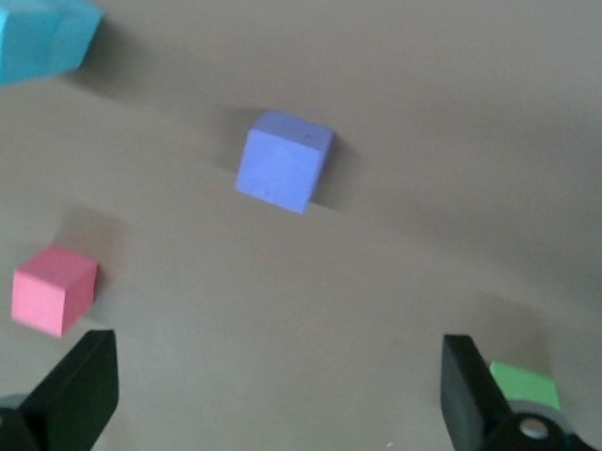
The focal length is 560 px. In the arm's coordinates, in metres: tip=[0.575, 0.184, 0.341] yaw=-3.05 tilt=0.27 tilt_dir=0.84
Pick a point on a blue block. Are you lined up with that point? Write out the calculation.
Blue block: pixel (22, 30)
Spot straight below the gripper: (383, 99)
Offset right in the picture ≈ -0.272 m
Offset up in the picture ≈ 0.066 m
Picture right, in the arm's axes = (cos(yaw), sin(yaw)) = (cos(-3.05), sin(-3.05)) = (-0.996, -0.091)
Picture up, in the arm's axes = (-sin(yaw), cos(yaw)) = (0.091, -0.996)
Move = offset right × picture right + offset up × picture up = -0.272 × (-0.996, -0.091) + 0.066 × (0.091, -0.996) = (0.277, -0.041) m
Target = tip + move = (0.575, 0.184) + (0.277, -0.041) = (0.852, 0.143) m
Distance to move = √(0.277² + (-0.041)²) = 0.280 m
Lined up (within 0.02 m)? 0.280 ≥ 0.02, so no
